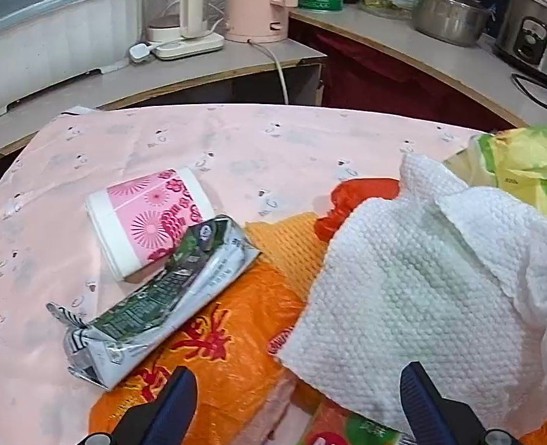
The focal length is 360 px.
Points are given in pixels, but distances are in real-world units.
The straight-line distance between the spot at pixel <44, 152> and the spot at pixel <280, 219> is 0.319 m.
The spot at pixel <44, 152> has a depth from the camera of 0.385 m.
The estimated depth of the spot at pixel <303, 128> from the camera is 0.402 m.
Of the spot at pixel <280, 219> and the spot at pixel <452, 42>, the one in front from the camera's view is the spot at pixel <280, 219>.
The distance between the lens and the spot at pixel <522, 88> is 0.530 m.
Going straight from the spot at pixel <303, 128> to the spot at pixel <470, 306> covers 0.300 m.
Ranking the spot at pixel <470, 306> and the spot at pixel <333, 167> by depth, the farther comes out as the spot at pixel <333, 167>.
